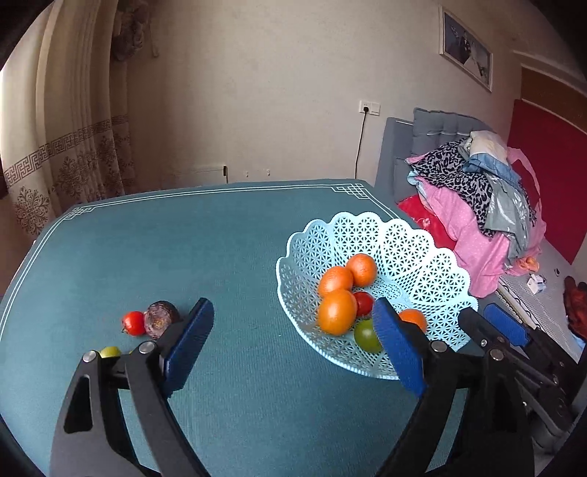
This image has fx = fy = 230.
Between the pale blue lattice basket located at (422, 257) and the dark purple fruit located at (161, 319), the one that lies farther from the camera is the pale blue lattice basket.
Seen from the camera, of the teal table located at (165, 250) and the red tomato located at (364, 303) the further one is the teal table.
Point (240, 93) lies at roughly one hundred eight centimetres from the camera.
